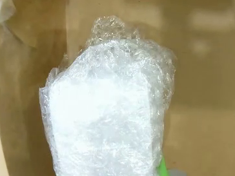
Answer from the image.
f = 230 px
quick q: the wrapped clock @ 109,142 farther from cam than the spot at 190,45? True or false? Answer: False.
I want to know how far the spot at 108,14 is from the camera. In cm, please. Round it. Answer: 18 cm, roughly.
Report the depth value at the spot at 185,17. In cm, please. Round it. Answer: Its depth is about 16 cm.
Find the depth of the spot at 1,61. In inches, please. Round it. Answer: It's roughly 5 in from the lens.
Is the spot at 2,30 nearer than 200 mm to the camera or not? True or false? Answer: True.
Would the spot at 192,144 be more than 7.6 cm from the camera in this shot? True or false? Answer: True.
